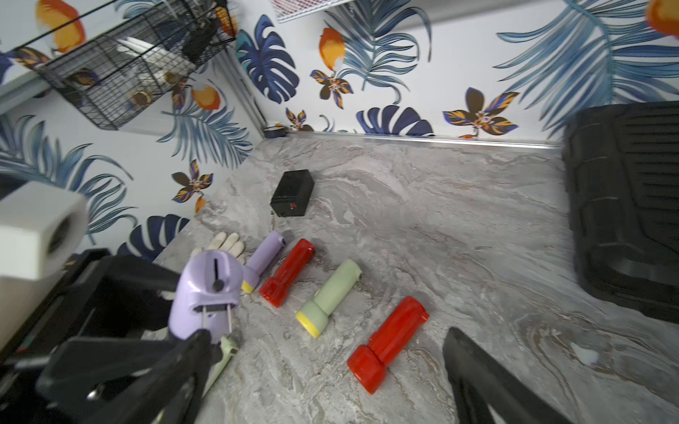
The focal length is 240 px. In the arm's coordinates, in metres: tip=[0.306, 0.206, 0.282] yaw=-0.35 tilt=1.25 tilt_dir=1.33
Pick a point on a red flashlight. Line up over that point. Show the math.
Red flashlight: at (369, 363)
Going straight down, the gripper lands at: (402, 417)
Error right in the picture ≈ -0.026 m
Error up in the picture ≈ 0.045 m
Picture right, in the arm's axes = (cos(yaw), sin(yaw)) = (cos(-0.35), sin(-0.35)) = (0.939, -0.343)
Picture up, in the arm's axes = (-sin(yaw), cos(yaw)) = (0.343, 0.939)
Move = error right × picture right + error up × picture up = -0.026 × (0.939, -0.343) + 0.045 × (0.343, 0.939) = (-0.009, 0.051) m
Goal = tip + move = (0.306, 0.206) + (-0.009, 0.051) = (0.297, 0.257) m
Distance to move = √((-0.009)² + 0.051²) = 0.052 m
Already lined up (within 0.02 m)? 0.052 ≥ 0.02, so no
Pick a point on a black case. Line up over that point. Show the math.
Black case: at (609, 230)
Going straight down, the gripper lands at: (402, 417)
Error right in the picture ≈ 0.257 m
Error up in the picture ≈ 0.136 m
Picture right, in the arm's axes = (cos(yaw), sin(yaw)) = (cos(-0.35), sin(-0.35)) = (0.939, -0.343)
Picture up, in the arm's axes = (-sin(yaw), cos(yaw)) = (0.343, 0.939)
Move = error right × picture right + error up × picture up = 0.257 × (0.939, -0.343) + 0.136 × (0.343, 0.939) = (0.288, 0.040) m
Goal = tip + move = (0.306, 0.206) + (0.288, 0.040) = (0.594, 0.246) m
Distance to move = √(0.288² + 0.040²) = 0.291 m
Already lined up (within 0.02 m)? 0.291 ≥ 0.02, so no
